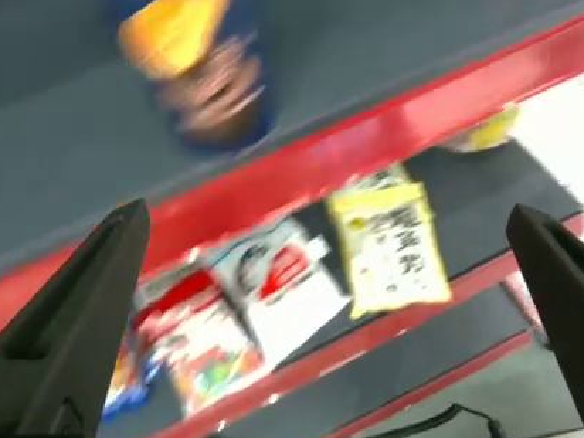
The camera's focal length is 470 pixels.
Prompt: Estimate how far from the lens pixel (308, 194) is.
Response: About 292 mm

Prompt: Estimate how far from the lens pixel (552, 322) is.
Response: About 103 mm

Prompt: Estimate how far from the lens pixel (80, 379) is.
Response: About 83 mm

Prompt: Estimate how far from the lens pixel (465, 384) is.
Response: About 1033 mm

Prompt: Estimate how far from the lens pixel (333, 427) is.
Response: About 911 mm

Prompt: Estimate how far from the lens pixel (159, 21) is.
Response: About 198 mm

